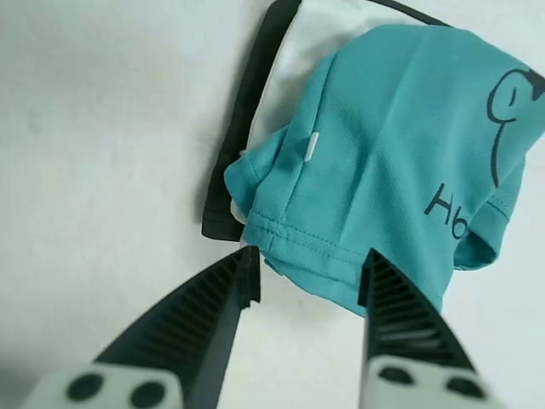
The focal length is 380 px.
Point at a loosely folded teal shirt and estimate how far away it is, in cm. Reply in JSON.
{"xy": [392, 145], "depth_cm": 18.6}
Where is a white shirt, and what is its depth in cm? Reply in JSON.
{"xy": [317, 34], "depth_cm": 20.4}
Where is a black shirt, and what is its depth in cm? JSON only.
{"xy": [255, 94], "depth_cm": 23.3}
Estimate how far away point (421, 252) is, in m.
0.20
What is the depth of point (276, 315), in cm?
27.4
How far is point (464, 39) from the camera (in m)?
0.19
